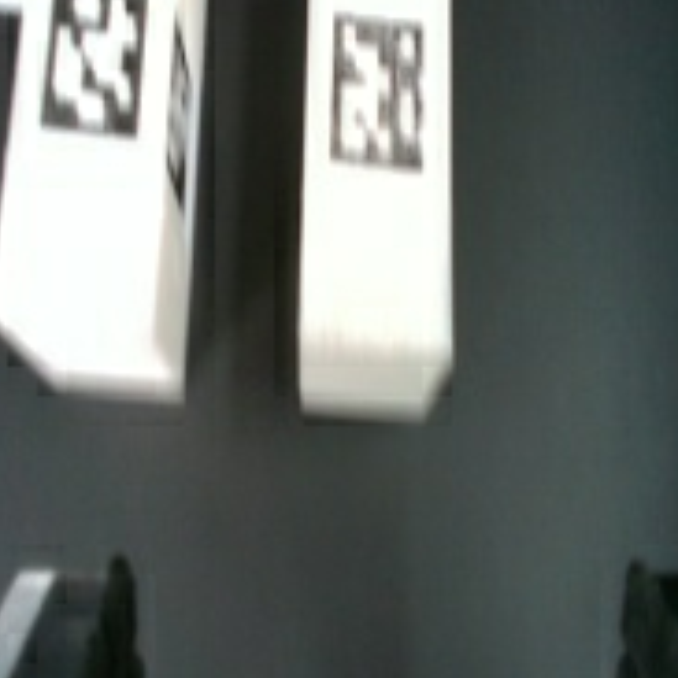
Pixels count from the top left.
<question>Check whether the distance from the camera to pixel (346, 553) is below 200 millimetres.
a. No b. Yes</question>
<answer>b</answer>
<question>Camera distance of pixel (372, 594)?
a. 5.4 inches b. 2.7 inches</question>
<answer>a</answer>
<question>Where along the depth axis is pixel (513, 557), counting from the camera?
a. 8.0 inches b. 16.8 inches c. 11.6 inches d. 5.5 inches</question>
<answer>d</answer>
